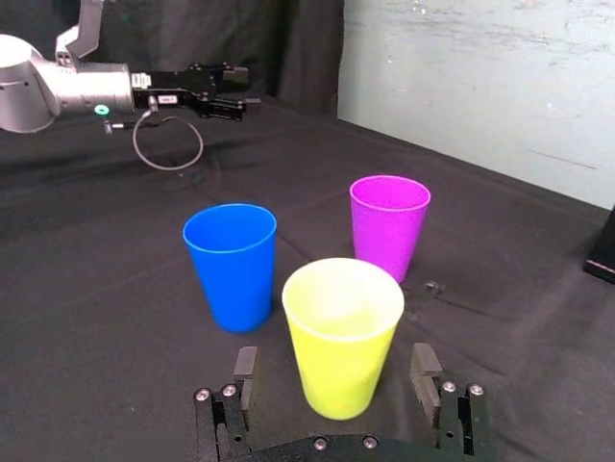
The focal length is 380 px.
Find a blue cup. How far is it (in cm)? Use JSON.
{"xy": [232, 265], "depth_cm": 24.0}
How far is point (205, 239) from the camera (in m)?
0.28
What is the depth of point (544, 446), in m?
0.21
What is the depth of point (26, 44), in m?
0.41
